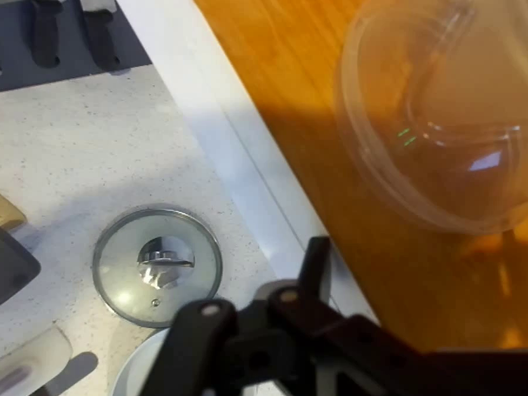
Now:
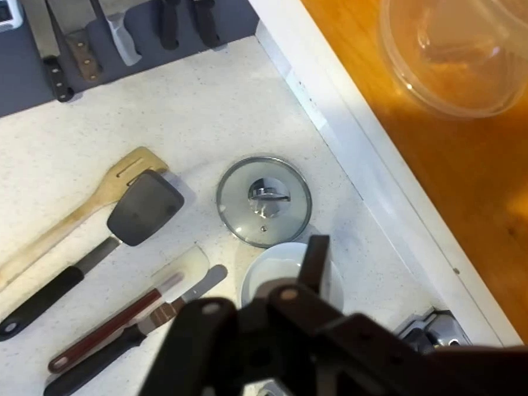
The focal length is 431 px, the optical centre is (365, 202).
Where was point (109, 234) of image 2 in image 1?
out of view
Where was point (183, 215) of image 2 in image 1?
[40, 285]
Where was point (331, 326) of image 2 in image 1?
on the gripper
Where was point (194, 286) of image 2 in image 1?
[46, 384]
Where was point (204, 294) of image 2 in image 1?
[59, 393]
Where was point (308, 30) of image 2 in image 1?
[219, 73]
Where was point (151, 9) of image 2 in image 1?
[21, 12]
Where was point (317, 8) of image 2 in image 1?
[237, 39]
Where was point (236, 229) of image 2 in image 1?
[116, 302]
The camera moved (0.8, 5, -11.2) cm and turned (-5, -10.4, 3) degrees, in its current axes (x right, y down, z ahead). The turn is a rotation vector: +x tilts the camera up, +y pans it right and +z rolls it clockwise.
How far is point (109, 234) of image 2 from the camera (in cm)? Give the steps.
Match in image 1: out of view, so can't triangulate
Estimated depth ~ 67.6 cm
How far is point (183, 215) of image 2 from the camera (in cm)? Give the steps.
Match in image 1: (40, 285)
Lens distortion: small
Corrected for the turn = (40, 285) rotated by (5, 10.4, -3) degrees = (155, 253)
Parallax in y = 253 - 215 = 38 px
Pixels from centre = 253 - 202 = 51 px
Depth = (focal length * move down - pixels from centre * move ahead) / parallax = (431 * 5 - 51 * (-11.2)) / 38 = (2155 - (-571.2)) / 38 = 2726.2 / 38 = 71.7 cm
